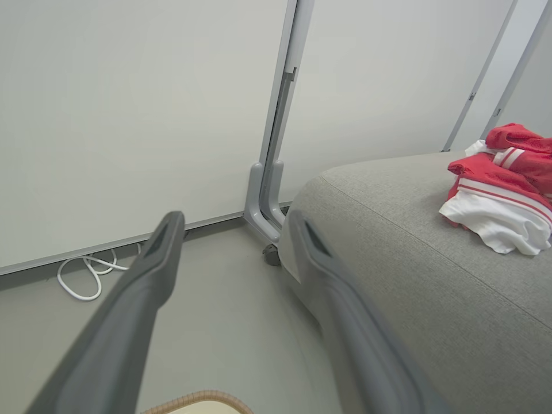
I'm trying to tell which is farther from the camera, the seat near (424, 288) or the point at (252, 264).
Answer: the point at (252, 264)
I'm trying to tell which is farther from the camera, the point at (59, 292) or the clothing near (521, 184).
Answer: the point at (59, 292)
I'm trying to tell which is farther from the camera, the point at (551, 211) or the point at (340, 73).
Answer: the point at (340, 73)
